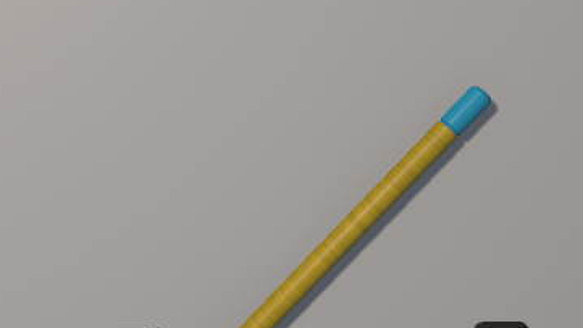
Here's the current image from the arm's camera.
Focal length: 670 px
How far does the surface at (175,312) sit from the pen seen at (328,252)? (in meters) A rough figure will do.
approx. 0.05 m
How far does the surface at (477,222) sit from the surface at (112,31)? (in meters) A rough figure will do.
approx. 0.12 m
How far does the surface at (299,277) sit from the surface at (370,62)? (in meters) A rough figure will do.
approx. 0.07 m
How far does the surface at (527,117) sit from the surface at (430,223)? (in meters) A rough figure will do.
approx. 0.04 m
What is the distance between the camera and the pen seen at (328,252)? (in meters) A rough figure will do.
approx. 0.19 m
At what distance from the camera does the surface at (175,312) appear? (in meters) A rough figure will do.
approx. 0.20 m
